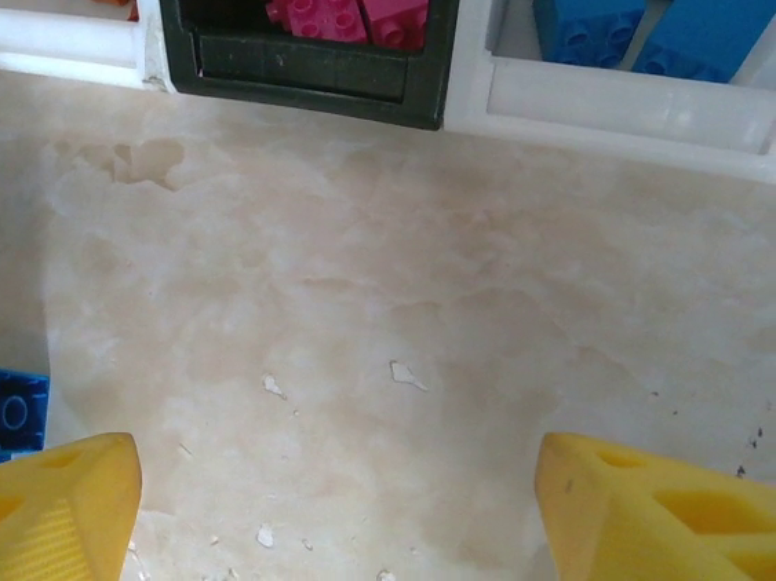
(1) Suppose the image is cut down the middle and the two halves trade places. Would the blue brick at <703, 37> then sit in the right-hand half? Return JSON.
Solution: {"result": "no"}
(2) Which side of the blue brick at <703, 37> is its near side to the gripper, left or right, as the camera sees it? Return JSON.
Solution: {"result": "left"}
